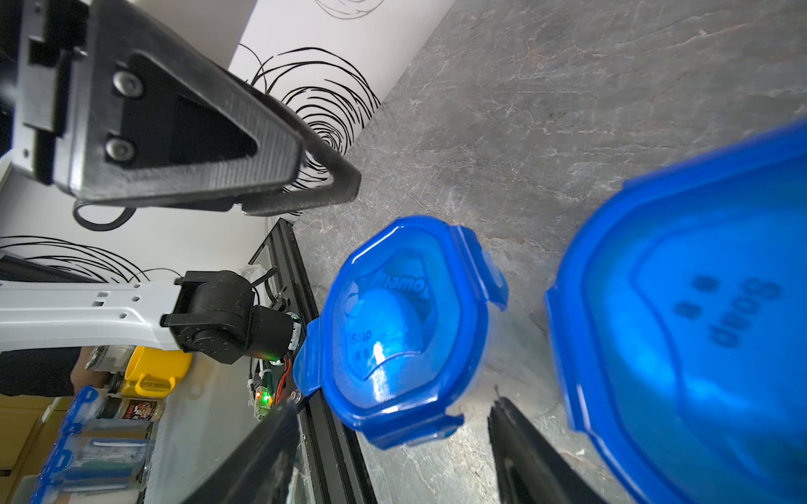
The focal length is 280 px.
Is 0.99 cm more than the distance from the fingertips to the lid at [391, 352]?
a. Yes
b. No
b. No
